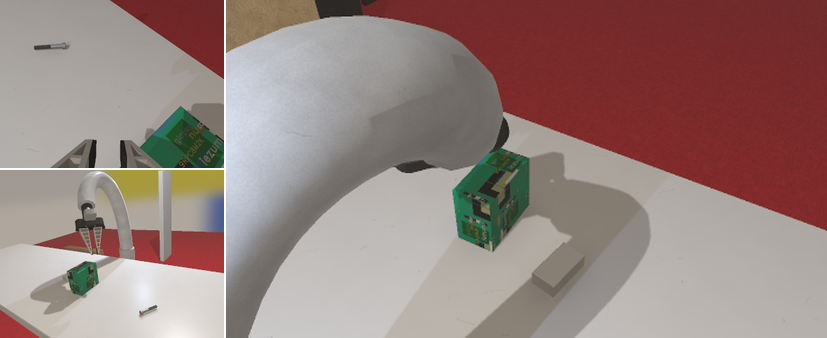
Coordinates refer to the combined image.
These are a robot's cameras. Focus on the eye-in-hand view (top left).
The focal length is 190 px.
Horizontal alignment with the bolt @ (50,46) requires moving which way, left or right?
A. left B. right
A. left
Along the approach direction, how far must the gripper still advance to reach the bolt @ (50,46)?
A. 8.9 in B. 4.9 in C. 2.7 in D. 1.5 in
A. 8.9 in
